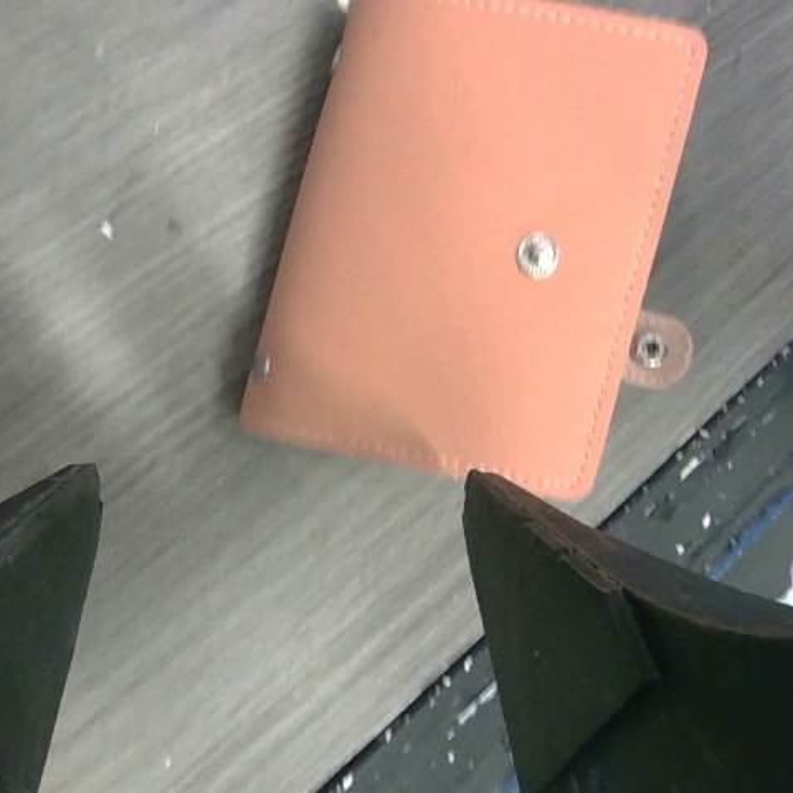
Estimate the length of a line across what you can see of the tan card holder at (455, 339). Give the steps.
True size ≈ 8.0 cm
Edges: (299, 195), (650, 268)
Size in pixels = √((650 - 299)² + (268 - 195)²) = 359 px
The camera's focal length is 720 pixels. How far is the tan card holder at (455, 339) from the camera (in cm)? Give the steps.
Distance from the camera = focal length · true size / size in pixels = 720 · 8.0 / 359 = 16.0 cm
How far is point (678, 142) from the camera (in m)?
0.153
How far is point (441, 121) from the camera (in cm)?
15.6
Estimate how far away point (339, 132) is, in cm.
16.0
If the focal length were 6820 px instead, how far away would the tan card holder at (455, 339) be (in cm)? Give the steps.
Distance from the camera = focal length · true size / size in pixels = 6820 · 8.0 / 359 = 152.0 cm
